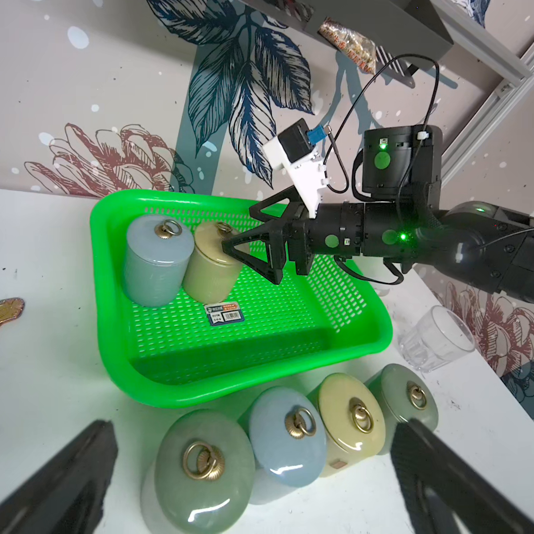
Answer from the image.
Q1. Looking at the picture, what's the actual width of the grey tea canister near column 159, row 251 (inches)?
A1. 2.8 in

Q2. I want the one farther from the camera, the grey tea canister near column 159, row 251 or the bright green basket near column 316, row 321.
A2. the bright green basket

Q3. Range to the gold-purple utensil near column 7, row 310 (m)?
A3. 0.326 m

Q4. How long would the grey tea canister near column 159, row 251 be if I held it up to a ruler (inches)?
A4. 4.4 in

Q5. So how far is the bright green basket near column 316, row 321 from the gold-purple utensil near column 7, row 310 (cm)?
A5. 41.4 cm

